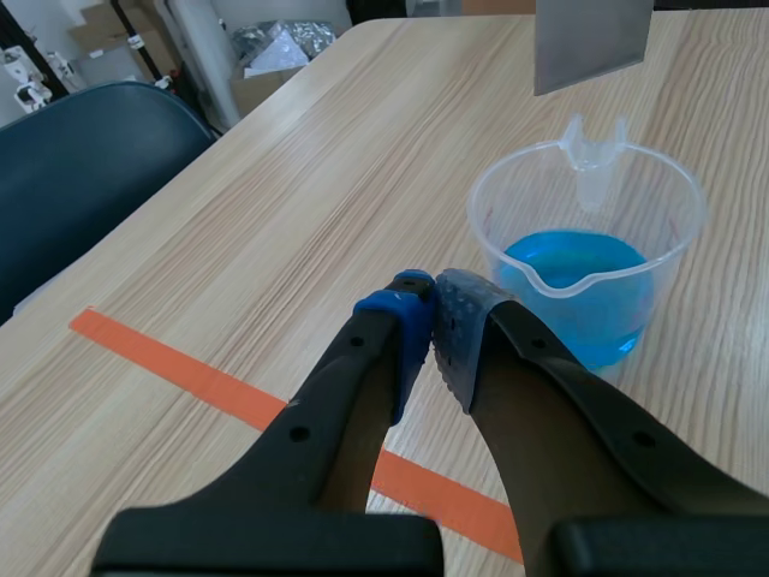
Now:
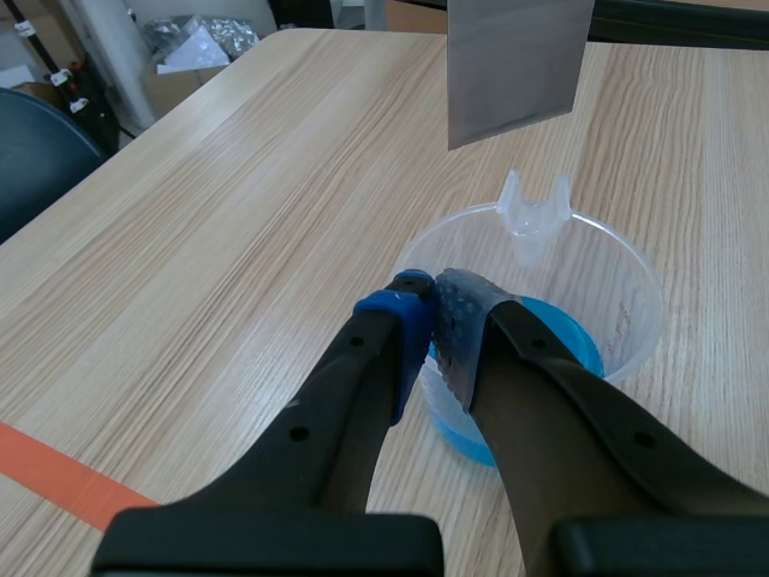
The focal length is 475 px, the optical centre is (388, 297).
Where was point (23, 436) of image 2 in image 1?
[166, 347]
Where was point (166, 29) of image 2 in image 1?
[252, 35]
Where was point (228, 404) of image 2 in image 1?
[326, 324]
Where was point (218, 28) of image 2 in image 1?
[299, 31]
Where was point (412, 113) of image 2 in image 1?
[486, 87]
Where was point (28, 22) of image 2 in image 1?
[138, 35]
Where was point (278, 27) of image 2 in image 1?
[354, 26]
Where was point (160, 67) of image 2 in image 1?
[247, 71]
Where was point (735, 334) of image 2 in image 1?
out of view
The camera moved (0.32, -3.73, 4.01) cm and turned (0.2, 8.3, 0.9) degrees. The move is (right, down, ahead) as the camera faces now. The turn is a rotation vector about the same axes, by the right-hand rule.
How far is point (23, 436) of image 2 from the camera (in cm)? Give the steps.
Same point in image 1: (166, 347)
Lens distortion: small
Corrected for the turn = (166, 347) rotated by (-0.2, -8.3, -0.9) degrees = (76, 357)
Disparity in y = 357 - 436 = -79 px
Pixels from centre = 357 - 297 = 60 px
Depth = (focal length * move down - pixels from centre * move ahead) / disparity = (475 * (-3.73) - 60 * 4.01) / (-79) = (-1771.75 - 240.6) / (-79) = -2012.35 / (-79) = 25.5 cm
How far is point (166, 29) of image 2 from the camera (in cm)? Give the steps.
Same point in image 1: (252, 35)
Lens distortion: small
Corrected for the turn = (252, 35) rotated by (-0.2, -8.3, -0.9) degrees = (170, 26)
Disparity in x = 170 - 166 = 4 px, too small to triangulate
Estimated depth: about 200.3 cm
